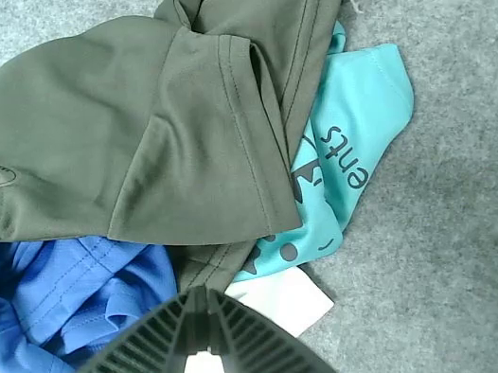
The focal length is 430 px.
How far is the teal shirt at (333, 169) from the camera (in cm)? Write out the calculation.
Actual span ≈ 14.3 cm
Edges: (295, 265), (384, 44)
Span in pixels = √((384 − 295)² + (265 − 44)²) = 238 px
Depth = focal length × actual span / span in pixels = 430 × 14.3 / 238 = 25.8 cm
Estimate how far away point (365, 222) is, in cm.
27.2
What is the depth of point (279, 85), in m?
0.247
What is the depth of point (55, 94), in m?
0.251
